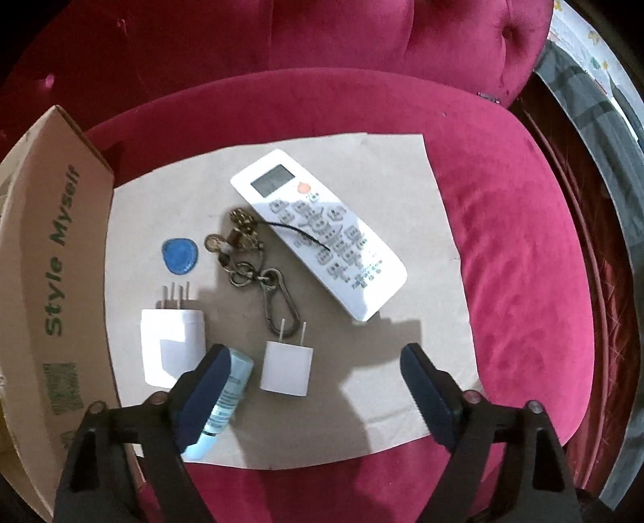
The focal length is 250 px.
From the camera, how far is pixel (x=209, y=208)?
That's 0.173 m.
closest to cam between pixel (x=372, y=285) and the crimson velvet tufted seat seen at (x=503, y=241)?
It looks like pixel (x=372, y=285) is nearer.
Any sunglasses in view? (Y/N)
N
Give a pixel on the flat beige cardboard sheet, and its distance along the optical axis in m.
(x=403, y=169), 0.186 m
